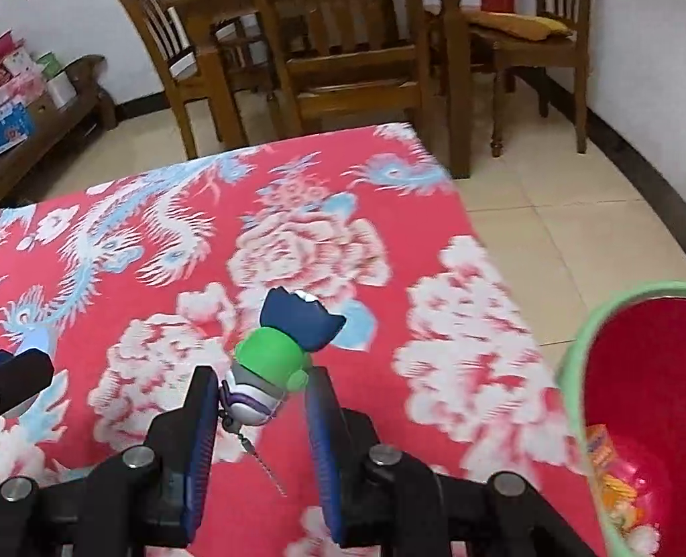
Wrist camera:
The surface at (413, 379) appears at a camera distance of 21.4 centimeters.
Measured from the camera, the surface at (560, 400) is 19.3 centimeters away.
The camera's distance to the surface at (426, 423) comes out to 19.5 centimeters.
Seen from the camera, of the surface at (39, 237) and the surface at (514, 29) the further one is the surface at (514, 29).
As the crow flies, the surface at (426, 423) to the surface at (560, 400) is 7.6 centimeters.
